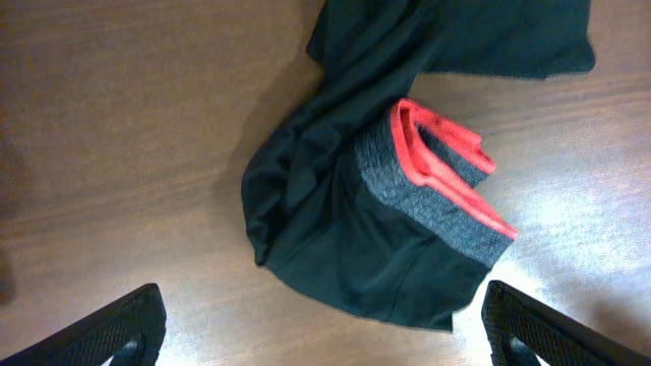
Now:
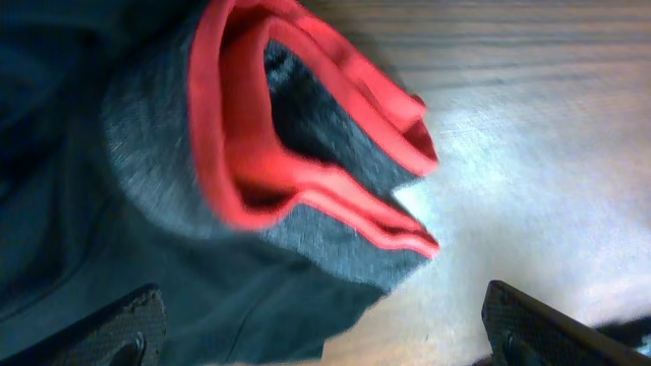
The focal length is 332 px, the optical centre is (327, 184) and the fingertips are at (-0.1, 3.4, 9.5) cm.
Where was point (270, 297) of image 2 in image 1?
[415, 270]
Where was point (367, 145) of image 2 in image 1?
[456, 156]
